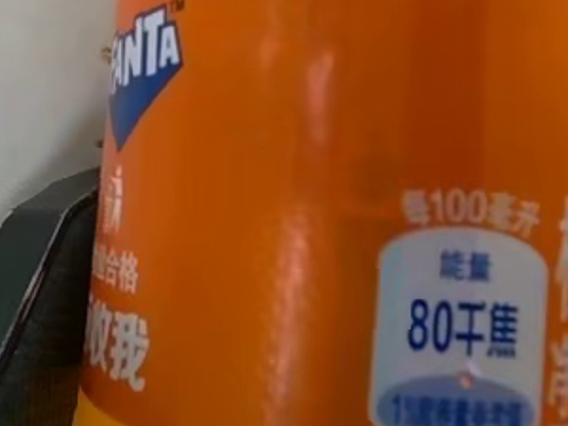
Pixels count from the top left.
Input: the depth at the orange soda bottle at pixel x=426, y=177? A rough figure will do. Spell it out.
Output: Six centimetres
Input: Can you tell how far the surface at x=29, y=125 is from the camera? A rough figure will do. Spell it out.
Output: Nine centimetres
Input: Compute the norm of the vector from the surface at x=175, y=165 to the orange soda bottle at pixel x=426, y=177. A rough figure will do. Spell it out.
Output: Two centimetres
